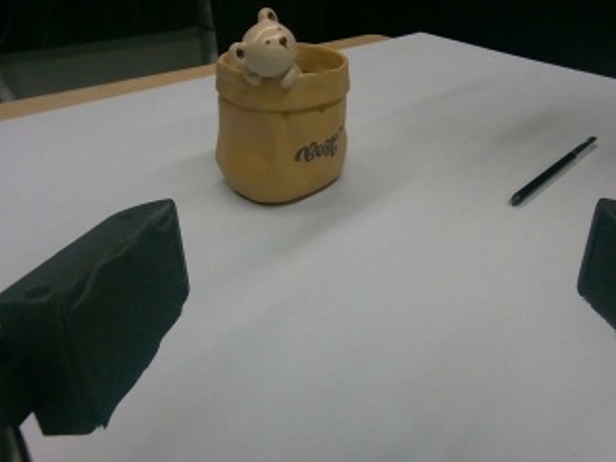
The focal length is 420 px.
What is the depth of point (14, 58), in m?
1.37
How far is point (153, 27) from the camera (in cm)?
172.4
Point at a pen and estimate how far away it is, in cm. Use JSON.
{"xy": [553, 170], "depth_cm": 31.5}
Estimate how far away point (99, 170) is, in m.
0.28
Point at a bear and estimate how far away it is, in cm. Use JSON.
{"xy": [266, 47], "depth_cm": 20.0}
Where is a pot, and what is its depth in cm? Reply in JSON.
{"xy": [280, 122], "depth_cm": 22.9}
